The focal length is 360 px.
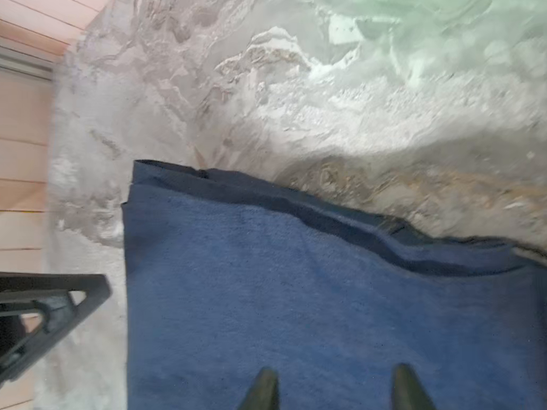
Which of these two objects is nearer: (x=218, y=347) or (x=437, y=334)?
(x=437, y=334)

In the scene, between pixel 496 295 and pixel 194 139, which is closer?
pixel 496 295

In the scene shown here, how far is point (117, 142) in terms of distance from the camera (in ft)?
1.69

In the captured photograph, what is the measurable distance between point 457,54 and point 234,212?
16.0 cm

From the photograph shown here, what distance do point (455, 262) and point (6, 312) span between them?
0.23 m

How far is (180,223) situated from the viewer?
0.26 m

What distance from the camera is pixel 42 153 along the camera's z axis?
800mm

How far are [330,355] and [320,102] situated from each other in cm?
16.0

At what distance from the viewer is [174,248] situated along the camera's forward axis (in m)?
0.27

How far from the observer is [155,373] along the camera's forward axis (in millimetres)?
298

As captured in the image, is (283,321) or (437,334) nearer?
(437,334)

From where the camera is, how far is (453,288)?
0.15 m

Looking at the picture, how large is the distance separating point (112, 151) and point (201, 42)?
22.0 cm

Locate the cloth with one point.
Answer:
[344, 300]

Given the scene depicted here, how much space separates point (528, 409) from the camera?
0.14m

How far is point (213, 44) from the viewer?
36.3cm

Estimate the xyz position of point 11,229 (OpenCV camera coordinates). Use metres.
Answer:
(-0.478, 0.039, 0.764)

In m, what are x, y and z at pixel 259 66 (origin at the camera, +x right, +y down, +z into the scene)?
(-0.010, -0.112, 0.309)
